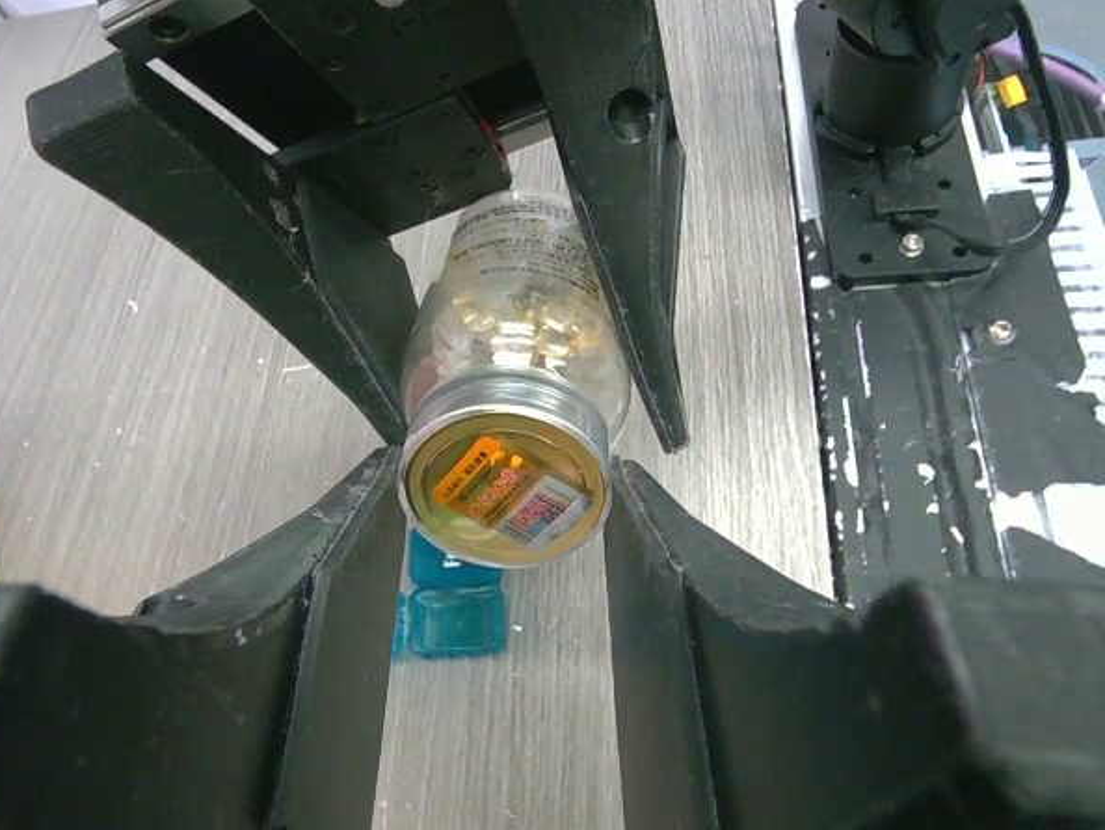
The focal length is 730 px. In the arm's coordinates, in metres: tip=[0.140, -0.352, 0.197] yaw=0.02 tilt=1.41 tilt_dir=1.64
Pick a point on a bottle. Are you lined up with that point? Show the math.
Bottle: at (516, 378)
Spot straight below the gripper: (499, 469)
Gap right in the picture ≈ 0.009 m
Gap up in the picture ≈ 0.008 m
Picture right, in the arm's axes = (cos(yaw), sin(yaw)) = (cos(0.02), sin(0.02)) = (1.000, 0.020)
Picture up, in the arm's axes = (-sin(yaw), cos(yaw)) = (-0.020, 1.000)
Move = gap right × picture right + gap up × picture up = 0.009 × (1.000, 0.020) + 0.008 × (-0.020, 1.000) = (0.009, 0.008) m
Goal = tip + move = (0.140, -0.352) + (0.009, 0.008) = (0.149, -0.344) m
Length of the move = √(0.009² + 0.008²) = 0.012 m
Lined up (within 0.02 m)? 0.012 < 0.02, so yes
